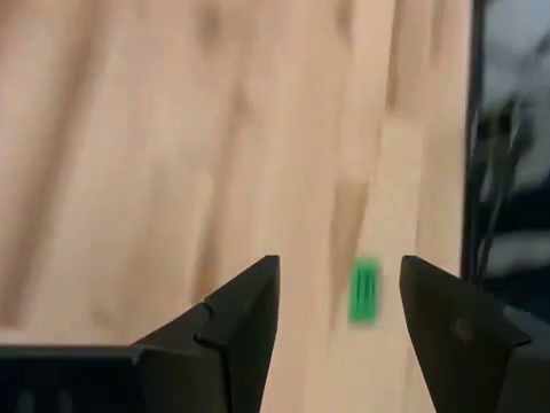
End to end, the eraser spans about 5.3 centimeters.
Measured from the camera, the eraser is 30.1 centimeters away.
